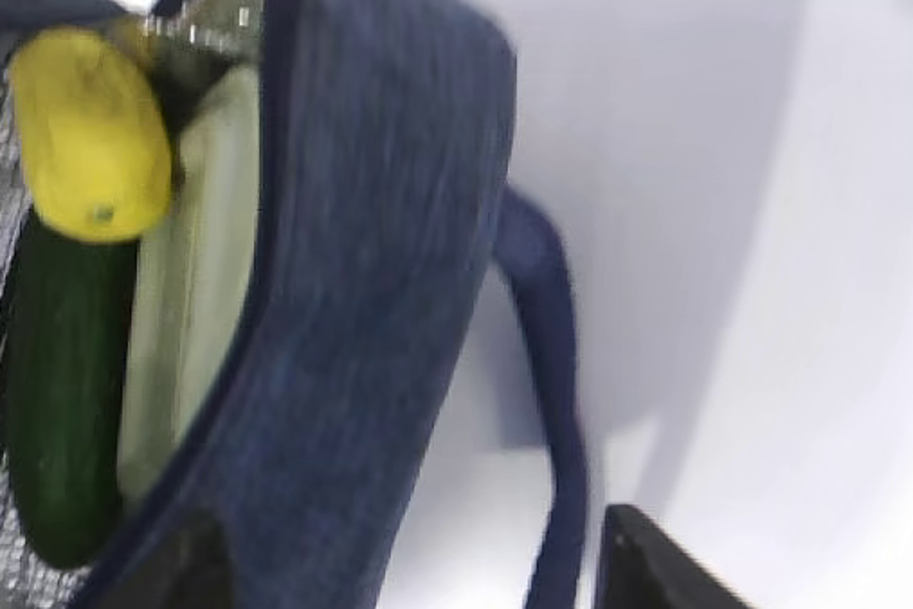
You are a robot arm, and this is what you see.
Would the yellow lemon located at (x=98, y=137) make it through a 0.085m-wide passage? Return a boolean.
true

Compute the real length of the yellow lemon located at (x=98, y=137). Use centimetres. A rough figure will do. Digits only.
6

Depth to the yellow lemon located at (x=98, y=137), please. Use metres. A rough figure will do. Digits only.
0.26

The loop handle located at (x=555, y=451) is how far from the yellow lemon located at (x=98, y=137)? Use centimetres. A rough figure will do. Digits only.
16

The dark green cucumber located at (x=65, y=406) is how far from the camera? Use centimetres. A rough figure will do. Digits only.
30

